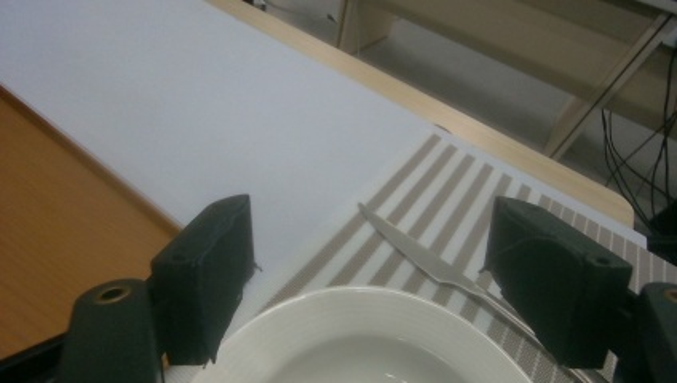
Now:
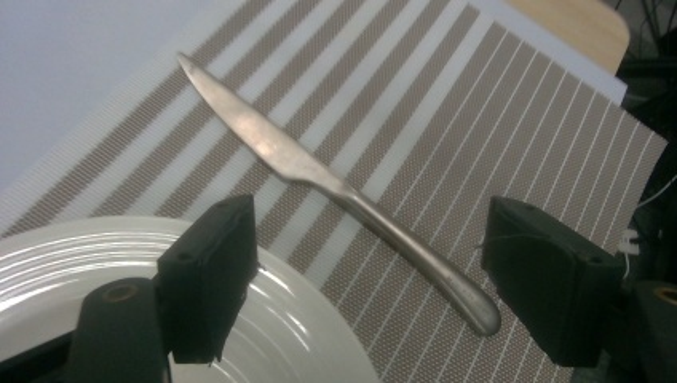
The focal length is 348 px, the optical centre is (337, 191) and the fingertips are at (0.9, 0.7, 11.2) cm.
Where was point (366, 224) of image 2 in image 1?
[496, 315]
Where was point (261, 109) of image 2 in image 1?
[413, 237]
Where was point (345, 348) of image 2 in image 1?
out of view
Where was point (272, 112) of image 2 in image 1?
[419, 239]
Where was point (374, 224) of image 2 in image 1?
[502, 316]
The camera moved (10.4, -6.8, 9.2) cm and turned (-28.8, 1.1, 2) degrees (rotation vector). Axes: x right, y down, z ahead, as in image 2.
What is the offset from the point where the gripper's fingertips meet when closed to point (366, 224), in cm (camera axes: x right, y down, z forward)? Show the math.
In image 1: (496, 315)
Lens distortion: small
Corrected for the turn = (496, 315) rotated by (28.8, -1.1, -2) degrees = (482, 129)
Shift in x = 482 - 366 = 116 px
Pixels from centre = 482 - 337 = 145 px
Depth = (focal length * move right - pixels from centre * move ahead) / shift = (348 * 10.4 - 145 * 9.2) / 116 = (3619.2 - 1334) / 116 = 2285.2 / 116 = 19.7 cm
Right of the camera = (x - centre x) * depth / focal length = (366 - 337) * 19.7 / 348 = 1.6 cm
Down from the camera = (y - centre y) * depth / focal length = (224 - 191) * 19.7 / 348 = 1.9 cm
From the fingertips = (right, down, depth) - fingertips = (1.6, 1.9, 19.7) - (0.9, 0.7, 11.2) = (0.7, 1.2, 8.5) cm
Between the fingers? no
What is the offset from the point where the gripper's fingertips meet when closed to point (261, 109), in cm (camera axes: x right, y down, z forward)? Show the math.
In image 1: (413, 237)
Lens distortion: small
Corrected for the turn = (413, 237) rotated by (28.8, -1.1, -2) degrees = (409, 53)
Shift in x = 409 - 261 = 148 px
Pixels from centre = 409 - 337 = 72 px
Depth = (focal length * move right - pixels from centre * move ahead) / shift = (348 * 10.4 - 72 * 9.2) / 148 = (3619.2 - 662.4) / 148 = 2956.8 / 148 = 20.0 cm
Right of the camera = (x - centre x) * depth / focal length = (261 - 337) * 20.0 / 348 = -4.4 cm
Down from the camera = (y - centre y) * depth / focal length = (109 - 191) * 20.0 / 348 = -4.7 cm
From the fingertips = (right, down, depth) - fingertips = (-4.4, -4.7, 20.0) - (0.9, 0.7, 11.2) = (-5.3, -5.4, 8.8) cm
Between the fingers? no
